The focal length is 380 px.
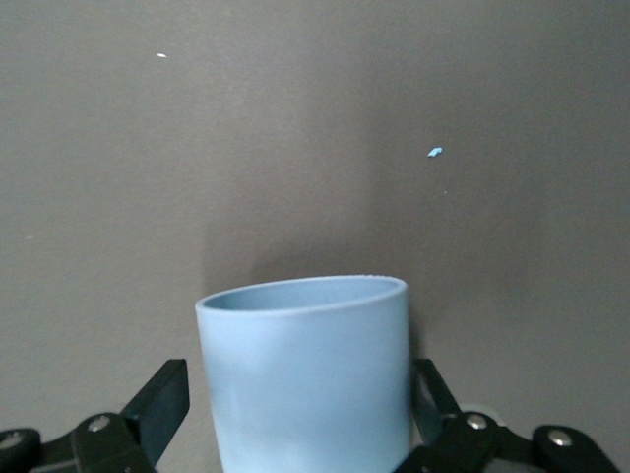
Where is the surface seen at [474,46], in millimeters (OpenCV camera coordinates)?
(81, -98, 194)

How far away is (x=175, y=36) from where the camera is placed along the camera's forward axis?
0.20 m

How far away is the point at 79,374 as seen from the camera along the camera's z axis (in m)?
0.18

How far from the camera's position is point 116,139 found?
0.19m

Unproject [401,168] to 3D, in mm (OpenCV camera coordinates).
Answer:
(41, -34, 188)

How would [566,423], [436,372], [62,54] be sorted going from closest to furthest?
[436,372]
[566,423]
[62,54]

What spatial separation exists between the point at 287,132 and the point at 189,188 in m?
0.06

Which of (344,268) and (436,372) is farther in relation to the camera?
(344,268)

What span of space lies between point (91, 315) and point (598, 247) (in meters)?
0.25

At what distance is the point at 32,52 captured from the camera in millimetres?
199

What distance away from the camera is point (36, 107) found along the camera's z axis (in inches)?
7.69

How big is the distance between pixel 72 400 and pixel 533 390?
0.22 meters

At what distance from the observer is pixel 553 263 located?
182mm

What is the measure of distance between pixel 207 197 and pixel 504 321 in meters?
0.15

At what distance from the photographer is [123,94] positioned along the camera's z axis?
0.640ft

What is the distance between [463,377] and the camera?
0.18 m

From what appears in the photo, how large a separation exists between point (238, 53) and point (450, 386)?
19.5cm

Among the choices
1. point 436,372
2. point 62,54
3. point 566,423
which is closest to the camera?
point 436,372

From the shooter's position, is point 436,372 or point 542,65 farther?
point 542,65

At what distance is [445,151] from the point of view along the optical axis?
188mm

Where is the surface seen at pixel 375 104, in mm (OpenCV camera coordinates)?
(29, -67, 192)

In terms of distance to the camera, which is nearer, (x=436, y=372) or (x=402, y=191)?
(x=436, y=372)

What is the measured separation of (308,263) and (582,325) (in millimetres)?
133
